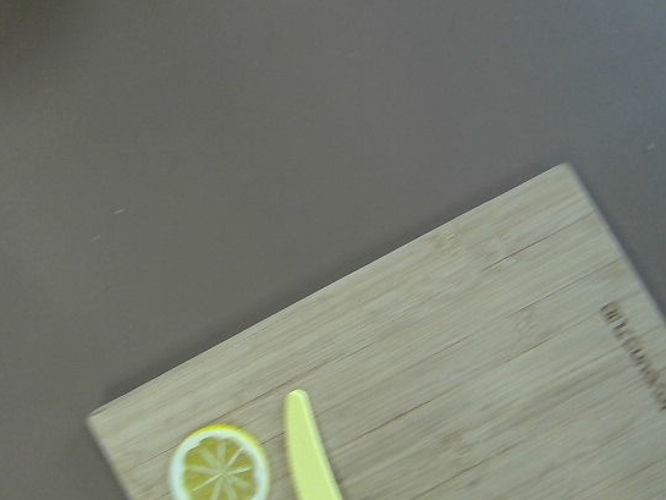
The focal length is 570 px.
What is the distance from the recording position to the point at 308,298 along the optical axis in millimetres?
338

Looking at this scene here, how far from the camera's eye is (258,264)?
35.3 cm

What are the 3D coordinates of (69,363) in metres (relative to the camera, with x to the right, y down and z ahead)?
(-0.166, 0.071, 0.354)

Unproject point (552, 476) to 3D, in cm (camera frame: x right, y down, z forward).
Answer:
(12.5, 12.9, 33.0)

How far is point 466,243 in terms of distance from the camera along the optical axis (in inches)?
13.21

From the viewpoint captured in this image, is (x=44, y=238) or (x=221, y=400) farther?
(x=44, y=238)

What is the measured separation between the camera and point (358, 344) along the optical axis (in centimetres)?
33.5

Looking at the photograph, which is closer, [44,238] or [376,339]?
[376,339]

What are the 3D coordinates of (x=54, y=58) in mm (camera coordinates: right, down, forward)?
(-182, -125, 362)

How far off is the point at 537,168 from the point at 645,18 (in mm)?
116

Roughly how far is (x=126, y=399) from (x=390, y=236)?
18.7 centimetres

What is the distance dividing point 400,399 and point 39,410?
0.735ft

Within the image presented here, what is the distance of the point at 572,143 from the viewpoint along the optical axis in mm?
351

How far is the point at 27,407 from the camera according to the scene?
1.160 ft

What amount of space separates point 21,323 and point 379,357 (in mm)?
226

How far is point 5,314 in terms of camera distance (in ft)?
1.170

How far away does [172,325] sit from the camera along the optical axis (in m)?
0.353

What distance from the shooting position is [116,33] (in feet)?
1.188

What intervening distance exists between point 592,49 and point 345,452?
0.942ft

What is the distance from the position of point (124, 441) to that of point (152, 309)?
0.260 ft
